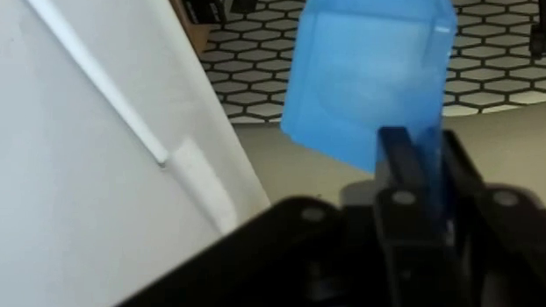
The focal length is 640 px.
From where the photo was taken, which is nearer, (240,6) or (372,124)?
(372,124)

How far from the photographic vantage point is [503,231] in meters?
0.115

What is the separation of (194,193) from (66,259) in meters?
0.160

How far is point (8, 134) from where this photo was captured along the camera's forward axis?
9.93 inches

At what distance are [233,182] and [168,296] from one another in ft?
1.379

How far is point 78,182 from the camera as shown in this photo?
0.301m

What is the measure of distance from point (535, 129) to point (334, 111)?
2.502 ft

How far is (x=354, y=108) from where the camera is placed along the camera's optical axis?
17.7 cm

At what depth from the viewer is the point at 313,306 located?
0.125 metres

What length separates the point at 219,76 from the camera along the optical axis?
3.085ft

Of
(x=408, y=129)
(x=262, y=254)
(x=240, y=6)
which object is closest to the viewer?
(x=262, y=254)

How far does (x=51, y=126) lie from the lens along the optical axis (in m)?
0.280

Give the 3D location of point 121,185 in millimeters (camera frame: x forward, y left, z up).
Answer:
(344, 79, -16)

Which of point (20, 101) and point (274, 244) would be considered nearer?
point (274, 244)

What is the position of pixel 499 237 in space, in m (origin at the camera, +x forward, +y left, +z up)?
(0.114, -0.040, -0.015)

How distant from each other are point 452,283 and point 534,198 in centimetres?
4.3

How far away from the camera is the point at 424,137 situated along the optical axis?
164 millimetres

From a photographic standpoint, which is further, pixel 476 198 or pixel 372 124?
pixel 372 124

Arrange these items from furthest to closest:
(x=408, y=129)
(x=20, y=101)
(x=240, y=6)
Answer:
(x=240, y=6), (x=20, y=101), (x=408, y=129)

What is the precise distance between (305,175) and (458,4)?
13.20 inches

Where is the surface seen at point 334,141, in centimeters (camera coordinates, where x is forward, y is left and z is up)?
(18.2, -1.7, 0.3)

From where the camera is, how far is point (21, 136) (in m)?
0.260
